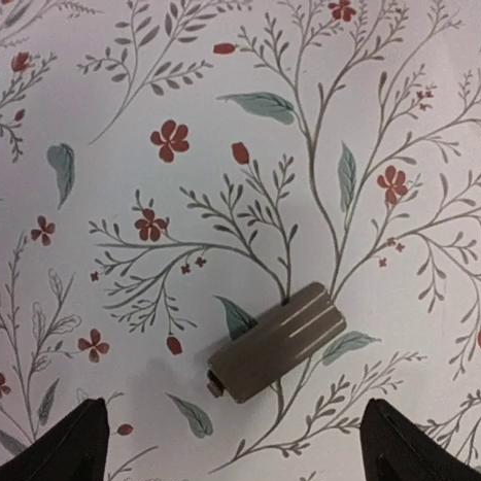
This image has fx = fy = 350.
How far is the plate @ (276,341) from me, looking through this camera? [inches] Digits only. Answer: 5.2
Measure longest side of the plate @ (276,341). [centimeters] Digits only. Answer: 6.0
